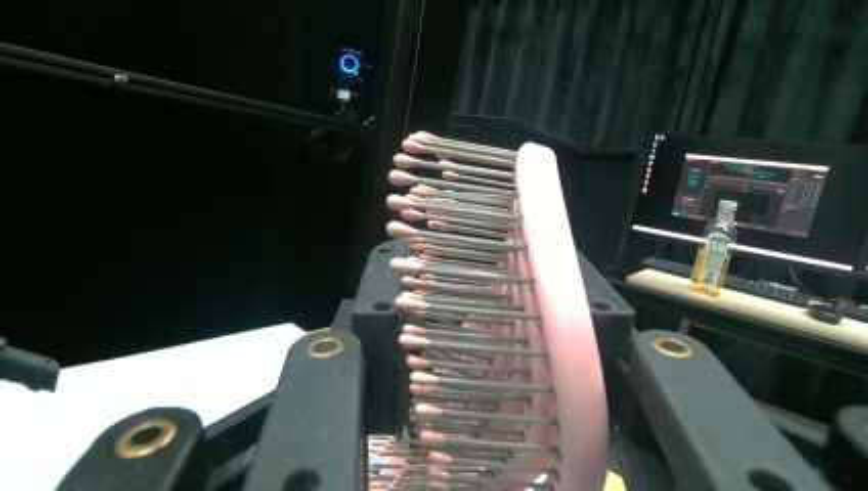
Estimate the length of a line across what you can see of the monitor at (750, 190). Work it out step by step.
Actual size ≈ 35.2 cm
Opposite edges: (747, 255), (754, 140)
Size in pixels = √((754 - 747)² + (255 - 140)²) = 115 px
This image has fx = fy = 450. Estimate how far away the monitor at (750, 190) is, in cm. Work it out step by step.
Depth = focal length × actual size / size in pixels = 450 × 35.2 / 115 = 137.7 cm
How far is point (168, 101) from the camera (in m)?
1.111
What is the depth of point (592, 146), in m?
2.047
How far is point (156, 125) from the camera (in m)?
1.106
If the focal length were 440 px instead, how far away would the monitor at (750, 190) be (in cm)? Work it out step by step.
Depth = focal length × actual size / size in pixels = 440 × 35.2 / 115 = 134.7 cm
